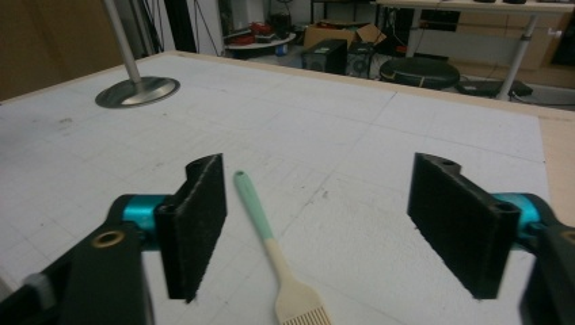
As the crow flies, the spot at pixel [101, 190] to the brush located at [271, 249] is 20.6cm.
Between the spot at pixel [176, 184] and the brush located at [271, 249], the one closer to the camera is the brush located at [271, 249].
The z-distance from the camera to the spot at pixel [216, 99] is 50.4cm.
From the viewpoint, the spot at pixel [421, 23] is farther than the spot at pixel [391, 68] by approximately 64.2cm.
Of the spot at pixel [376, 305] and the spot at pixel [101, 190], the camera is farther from the spot at pixel [101, 190].
